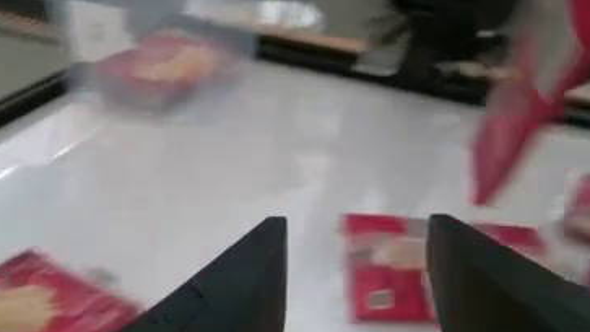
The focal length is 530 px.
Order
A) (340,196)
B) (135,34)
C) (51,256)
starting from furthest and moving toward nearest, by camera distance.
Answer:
(135,34)
(340,196)
(51,256)

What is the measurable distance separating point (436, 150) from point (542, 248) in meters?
0.167

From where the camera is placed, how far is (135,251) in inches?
14.64

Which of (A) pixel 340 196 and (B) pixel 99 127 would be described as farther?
(B) pixel 99 127

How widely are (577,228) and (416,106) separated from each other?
0.254 meters

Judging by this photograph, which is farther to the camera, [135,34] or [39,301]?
[135,34]

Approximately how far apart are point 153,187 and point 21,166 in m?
0.114

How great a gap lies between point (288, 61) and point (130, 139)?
27.9 centimetres

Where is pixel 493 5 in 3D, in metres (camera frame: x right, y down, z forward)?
(0.103, -0.083, 0.268)

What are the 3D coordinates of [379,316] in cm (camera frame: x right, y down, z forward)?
(5.3, 9.5, 33.2)

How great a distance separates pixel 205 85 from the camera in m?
0.557

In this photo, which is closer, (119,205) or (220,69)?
(119,205)

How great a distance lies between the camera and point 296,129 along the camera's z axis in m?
0.551

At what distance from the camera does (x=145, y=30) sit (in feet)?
1.620

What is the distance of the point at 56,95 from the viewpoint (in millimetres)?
553

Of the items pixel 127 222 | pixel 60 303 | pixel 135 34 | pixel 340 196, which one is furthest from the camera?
pixel 135 34

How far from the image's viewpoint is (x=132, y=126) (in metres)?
0.523

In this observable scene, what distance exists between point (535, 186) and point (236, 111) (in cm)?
31.4

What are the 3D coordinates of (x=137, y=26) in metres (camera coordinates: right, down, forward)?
(-0.147, -0.130, 0.492)

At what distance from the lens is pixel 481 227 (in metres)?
0.422

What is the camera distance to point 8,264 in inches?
13.20

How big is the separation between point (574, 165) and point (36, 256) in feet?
1.651

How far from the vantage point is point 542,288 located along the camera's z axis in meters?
0.071
